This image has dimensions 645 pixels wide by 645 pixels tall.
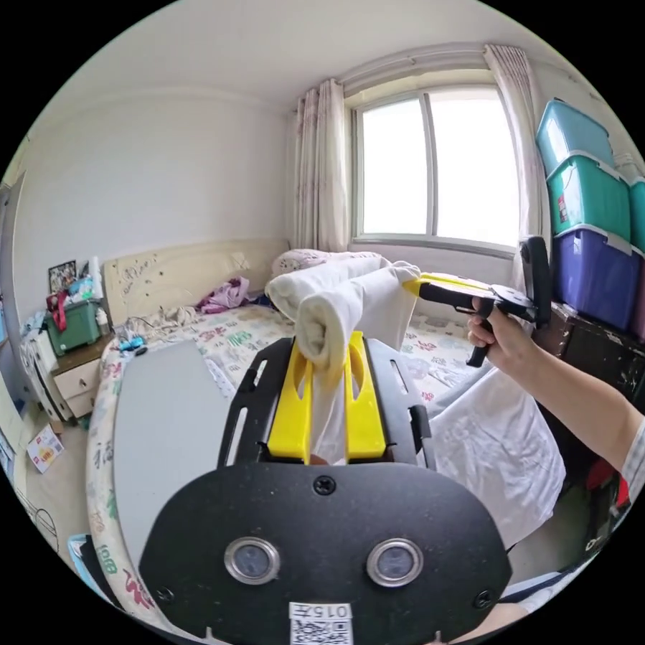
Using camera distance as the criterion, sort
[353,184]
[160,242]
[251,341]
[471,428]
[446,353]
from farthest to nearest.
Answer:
[353,184] > [160,242] > [251,341] > [446,353] > [471,428]

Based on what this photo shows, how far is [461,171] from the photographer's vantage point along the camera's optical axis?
1.056m

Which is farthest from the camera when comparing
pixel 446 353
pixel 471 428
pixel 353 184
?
pixel 353 184

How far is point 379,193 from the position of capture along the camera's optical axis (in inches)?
64.15

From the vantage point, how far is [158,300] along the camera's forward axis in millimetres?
1396

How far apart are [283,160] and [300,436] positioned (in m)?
2.786

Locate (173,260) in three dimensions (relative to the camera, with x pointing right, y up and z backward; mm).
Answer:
(-1342, 564, -1487)

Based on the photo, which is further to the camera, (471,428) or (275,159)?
(275,159)

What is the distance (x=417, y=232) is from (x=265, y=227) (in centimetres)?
161.1

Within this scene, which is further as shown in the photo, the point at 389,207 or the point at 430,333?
the point at 389,207

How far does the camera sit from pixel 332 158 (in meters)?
1.470

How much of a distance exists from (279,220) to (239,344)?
176.2 centimetres

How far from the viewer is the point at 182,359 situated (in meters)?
0.869

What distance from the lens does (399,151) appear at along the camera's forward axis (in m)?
1.333

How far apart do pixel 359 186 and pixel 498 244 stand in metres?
1.345

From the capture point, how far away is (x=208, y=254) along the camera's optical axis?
5.632 feet

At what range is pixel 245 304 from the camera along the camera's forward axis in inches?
70.13

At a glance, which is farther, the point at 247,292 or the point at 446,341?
the point at 247,292

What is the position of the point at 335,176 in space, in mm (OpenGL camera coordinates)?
(104, 1309, -1539)

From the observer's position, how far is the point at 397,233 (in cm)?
162.5

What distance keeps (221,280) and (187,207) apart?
80.3 cm

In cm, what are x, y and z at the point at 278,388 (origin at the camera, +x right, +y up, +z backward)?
(-1.9, -2.8, -8.1)

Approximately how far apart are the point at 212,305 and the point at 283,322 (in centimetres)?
77.2
